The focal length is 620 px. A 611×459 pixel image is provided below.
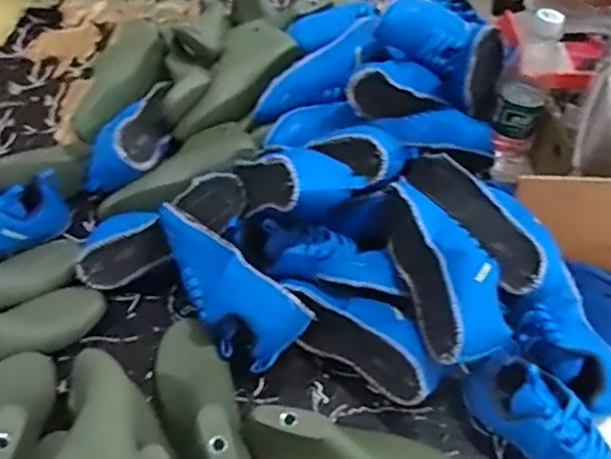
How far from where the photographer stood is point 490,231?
0.643 meters

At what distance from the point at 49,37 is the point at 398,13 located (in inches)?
26.69

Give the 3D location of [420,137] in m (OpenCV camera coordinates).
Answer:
(0.153, -0.122, 0.819)

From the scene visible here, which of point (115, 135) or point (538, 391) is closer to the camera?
point (538, 391)

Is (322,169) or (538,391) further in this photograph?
(322,169)

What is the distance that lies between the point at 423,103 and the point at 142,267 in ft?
1.429

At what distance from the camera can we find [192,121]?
0.819 metres

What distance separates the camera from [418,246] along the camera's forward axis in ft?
2.042

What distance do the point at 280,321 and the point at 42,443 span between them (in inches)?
9.79

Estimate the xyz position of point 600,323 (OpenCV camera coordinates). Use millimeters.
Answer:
(335, 106, 688)

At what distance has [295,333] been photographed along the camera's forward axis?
24.56 inches

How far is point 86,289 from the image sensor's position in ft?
2.354

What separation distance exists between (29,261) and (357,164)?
15.82 inches

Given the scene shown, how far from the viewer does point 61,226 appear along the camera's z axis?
81.1cm

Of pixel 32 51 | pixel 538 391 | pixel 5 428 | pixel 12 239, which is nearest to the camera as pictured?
pixel 5 428

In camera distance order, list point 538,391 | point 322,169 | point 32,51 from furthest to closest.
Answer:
point 32,51, point 322,169, point 538,391

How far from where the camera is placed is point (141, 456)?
1.724 feet

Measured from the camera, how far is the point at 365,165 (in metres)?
0.677

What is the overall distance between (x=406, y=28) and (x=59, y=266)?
0.522 metres

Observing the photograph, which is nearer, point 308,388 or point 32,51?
point 308,388

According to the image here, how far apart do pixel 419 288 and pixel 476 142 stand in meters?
0.314

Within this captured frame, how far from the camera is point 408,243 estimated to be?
0.638 metres

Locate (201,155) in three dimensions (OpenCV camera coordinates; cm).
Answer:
(-13.7, -9.8, 81.7)
